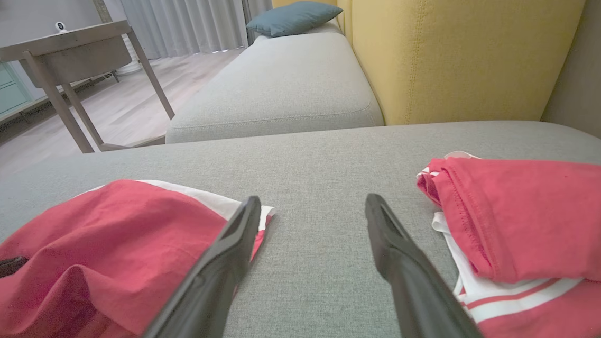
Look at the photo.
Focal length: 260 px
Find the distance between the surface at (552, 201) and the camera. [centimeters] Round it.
19
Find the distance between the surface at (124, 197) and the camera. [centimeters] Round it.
23
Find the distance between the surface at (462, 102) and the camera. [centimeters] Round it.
51
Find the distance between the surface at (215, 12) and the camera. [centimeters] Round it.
343
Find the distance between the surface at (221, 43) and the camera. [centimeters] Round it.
362
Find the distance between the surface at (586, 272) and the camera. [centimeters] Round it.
16
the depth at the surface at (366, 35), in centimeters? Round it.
90
